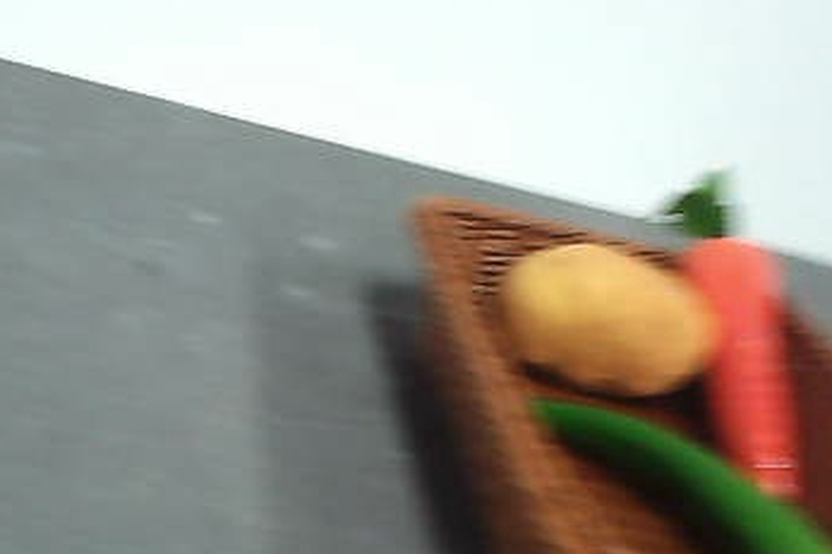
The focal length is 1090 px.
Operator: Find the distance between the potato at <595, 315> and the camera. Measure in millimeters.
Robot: Depth: 462 mm.
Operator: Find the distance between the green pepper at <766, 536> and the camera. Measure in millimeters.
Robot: Depth: 372 mm.
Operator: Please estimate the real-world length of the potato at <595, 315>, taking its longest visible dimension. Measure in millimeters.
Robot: Roughly 92 mm at its longest.
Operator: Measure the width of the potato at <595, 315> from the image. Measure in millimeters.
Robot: Around 61 mm, I'd say.
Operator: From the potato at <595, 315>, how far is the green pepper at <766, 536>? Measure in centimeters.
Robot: My estimate is 12.6 cm.
